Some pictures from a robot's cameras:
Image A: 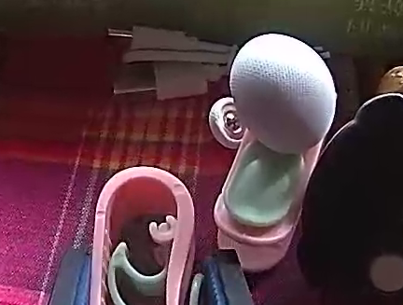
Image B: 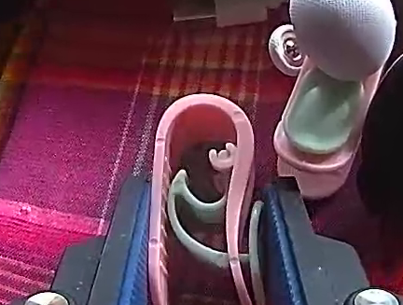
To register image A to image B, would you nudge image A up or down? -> Up
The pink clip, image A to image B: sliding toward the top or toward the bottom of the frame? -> Toward the top
